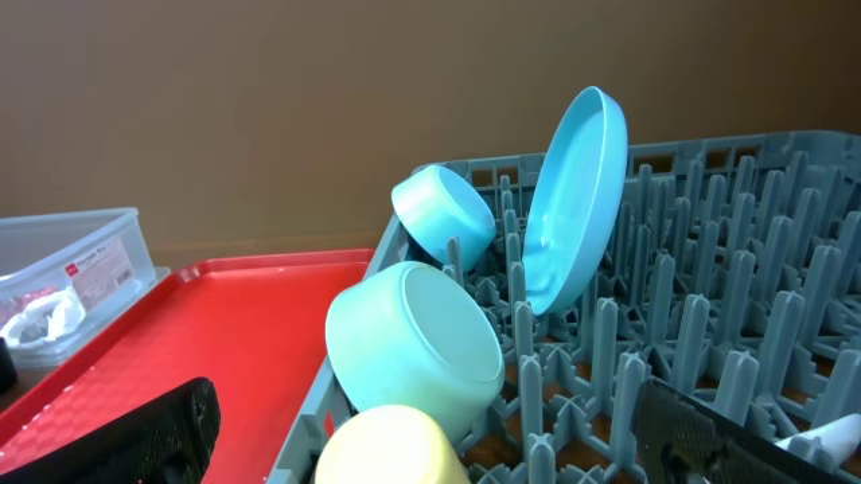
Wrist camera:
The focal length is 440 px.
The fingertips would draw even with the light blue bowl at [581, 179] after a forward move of 0.301 metres.
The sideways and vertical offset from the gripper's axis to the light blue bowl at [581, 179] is 0.135 metres to the right and 0.039 metres down.
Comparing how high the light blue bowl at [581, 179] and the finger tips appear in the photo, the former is higher.
